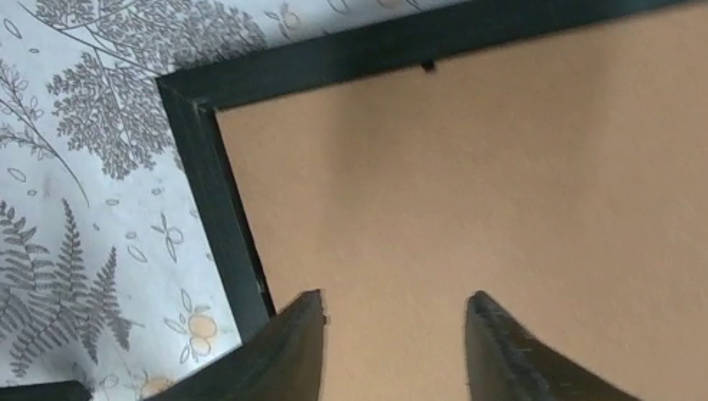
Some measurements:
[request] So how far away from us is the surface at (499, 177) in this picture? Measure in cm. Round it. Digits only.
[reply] 21
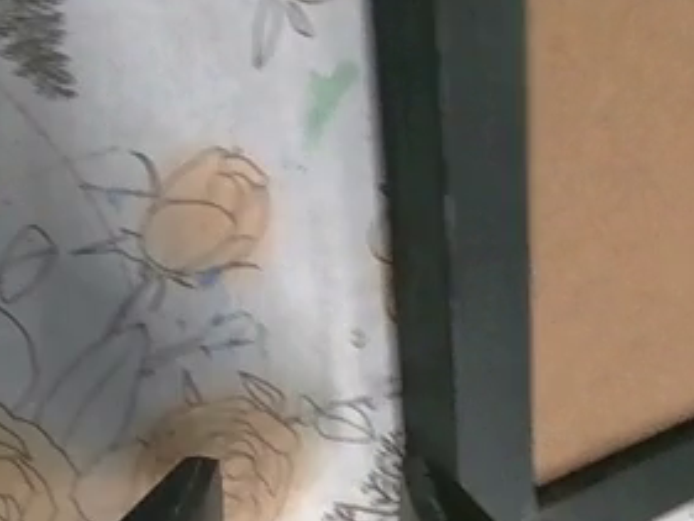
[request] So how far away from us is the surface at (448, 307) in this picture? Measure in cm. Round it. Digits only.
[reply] 15
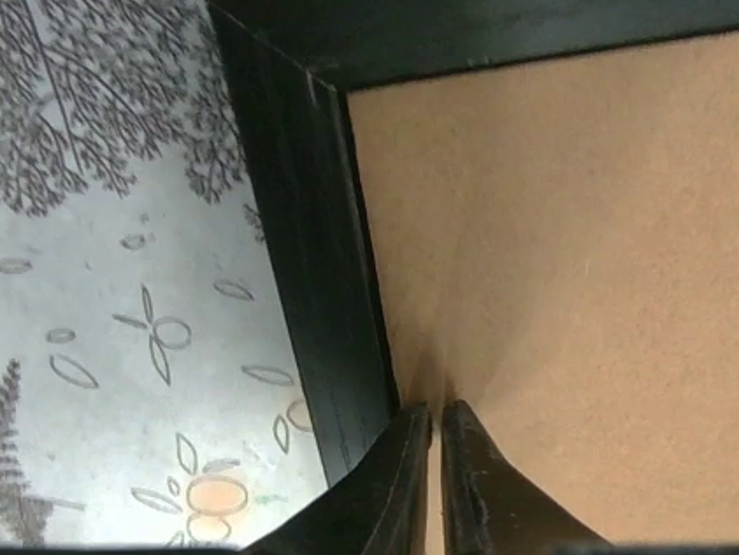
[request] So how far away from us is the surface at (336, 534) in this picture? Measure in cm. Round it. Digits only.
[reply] 8
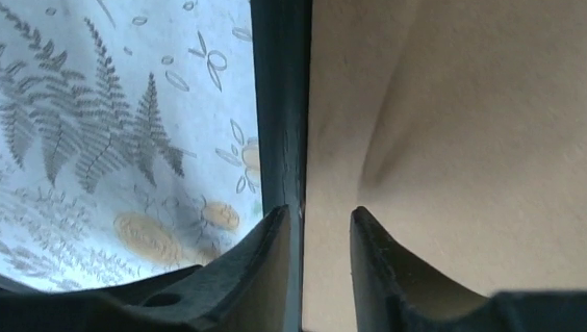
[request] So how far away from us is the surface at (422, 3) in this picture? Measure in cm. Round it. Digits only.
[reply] 11
